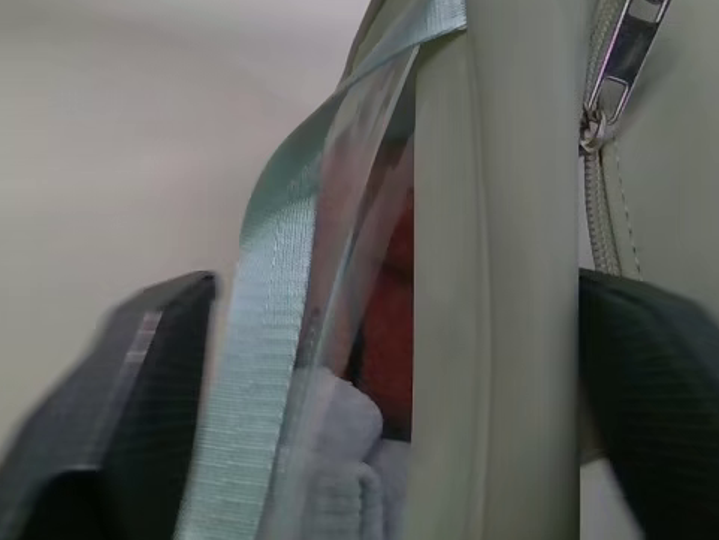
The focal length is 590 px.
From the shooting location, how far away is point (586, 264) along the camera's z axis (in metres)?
0.108

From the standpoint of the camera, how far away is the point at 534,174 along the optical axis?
95mm

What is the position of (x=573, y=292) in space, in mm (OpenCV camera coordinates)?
(32, 3, 90)

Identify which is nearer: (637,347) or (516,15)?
(637,347)

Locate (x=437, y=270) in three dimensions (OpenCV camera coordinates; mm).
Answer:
(12, 0, 96)

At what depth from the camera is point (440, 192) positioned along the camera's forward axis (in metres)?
0.100

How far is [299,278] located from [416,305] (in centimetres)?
5.2

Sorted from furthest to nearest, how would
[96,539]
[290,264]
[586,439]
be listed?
[290,264] → [586,439] → [96,539]

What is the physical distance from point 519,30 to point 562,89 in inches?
0.53

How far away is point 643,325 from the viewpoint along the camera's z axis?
0.077 meters

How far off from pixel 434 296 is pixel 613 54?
6.4 cm

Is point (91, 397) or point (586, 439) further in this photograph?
point (586, 439)

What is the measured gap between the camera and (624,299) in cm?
8.2

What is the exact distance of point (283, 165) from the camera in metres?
0.166

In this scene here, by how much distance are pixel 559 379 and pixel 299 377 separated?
61 millimetres

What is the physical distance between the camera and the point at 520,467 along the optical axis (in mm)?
80

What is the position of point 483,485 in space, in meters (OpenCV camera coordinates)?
(0.016, 0.029, 0.080)

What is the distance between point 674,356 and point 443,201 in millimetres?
43

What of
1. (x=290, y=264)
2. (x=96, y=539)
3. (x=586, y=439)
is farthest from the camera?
(x=290, y=264)

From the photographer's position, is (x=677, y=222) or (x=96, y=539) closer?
(x=96, y=539)

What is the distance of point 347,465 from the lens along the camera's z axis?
11.7 centimetres

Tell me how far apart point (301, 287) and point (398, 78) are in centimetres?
5.3

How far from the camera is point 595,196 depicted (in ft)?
0.366
